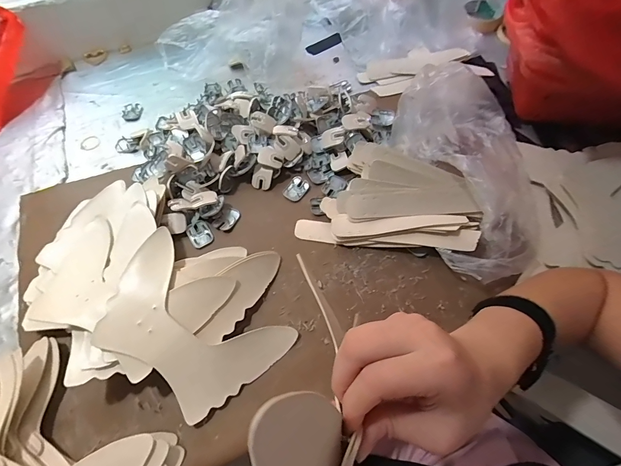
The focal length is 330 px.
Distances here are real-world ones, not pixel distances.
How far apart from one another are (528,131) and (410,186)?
26.5 cm

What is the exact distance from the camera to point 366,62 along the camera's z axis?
0.641 m

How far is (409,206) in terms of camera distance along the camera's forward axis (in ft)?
1.537

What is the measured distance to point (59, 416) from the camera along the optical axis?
1.224 ft

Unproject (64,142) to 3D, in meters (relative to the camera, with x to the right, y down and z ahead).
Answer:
(-0.437, -0.161, 0.585)

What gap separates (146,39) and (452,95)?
2.099 feet

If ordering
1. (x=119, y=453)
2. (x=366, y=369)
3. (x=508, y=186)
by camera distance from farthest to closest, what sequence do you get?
(x=508, y=186) → (x=119, y=453) → (x=366, y=369)

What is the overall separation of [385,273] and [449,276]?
85mm

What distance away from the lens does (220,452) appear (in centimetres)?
36.1

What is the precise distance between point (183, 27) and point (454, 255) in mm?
637

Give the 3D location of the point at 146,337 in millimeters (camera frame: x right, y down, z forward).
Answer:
(-180, 114, 362)

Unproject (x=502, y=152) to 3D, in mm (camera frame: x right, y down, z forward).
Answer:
(250, -104, 429)

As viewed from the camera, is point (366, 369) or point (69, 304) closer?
point (366, 369)

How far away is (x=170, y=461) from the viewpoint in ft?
1.138

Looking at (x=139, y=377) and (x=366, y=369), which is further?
(x=139, y=377)

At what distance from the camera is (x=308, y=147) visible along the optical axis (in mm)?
540

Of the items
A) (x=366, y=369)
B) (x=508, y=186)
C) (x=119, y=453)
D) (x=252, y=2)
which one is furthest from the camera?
(x=252, y=2)

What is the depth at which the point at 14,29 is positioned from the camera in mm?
594

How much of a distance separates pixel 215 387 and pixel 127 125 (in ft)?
1.617

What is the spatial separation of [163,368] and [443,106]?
51.1 cm

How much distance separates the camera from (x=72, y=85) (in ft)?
2.155

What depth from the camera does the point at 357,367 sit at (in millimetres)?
202

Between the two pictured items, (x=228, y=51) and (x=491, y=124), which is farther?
(x=228, y=51)
